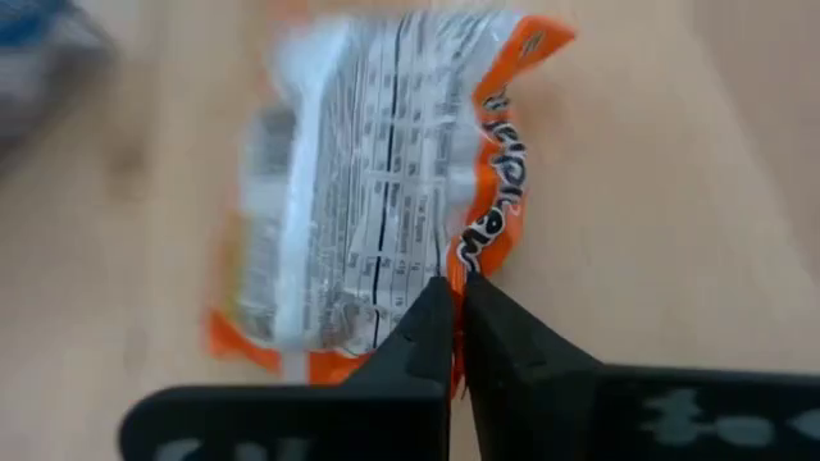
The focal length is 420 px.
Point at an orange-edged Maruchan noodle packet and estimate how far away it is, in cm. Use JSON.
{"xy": [379, 202], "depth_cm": 12.0}
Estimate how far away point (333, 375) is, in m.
0.122
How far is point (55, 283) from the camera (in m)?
0.184
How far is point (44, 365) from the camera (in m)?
0.172
